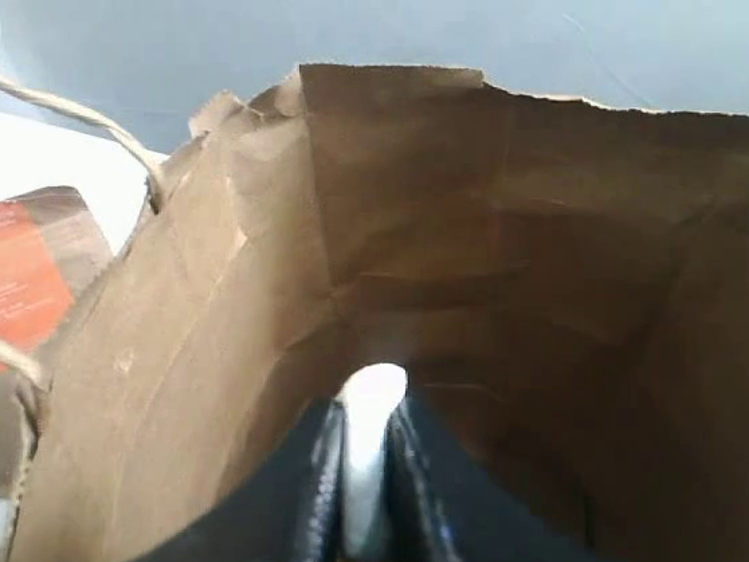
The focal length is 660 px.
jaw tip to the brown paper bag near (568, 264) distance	16 centimetres
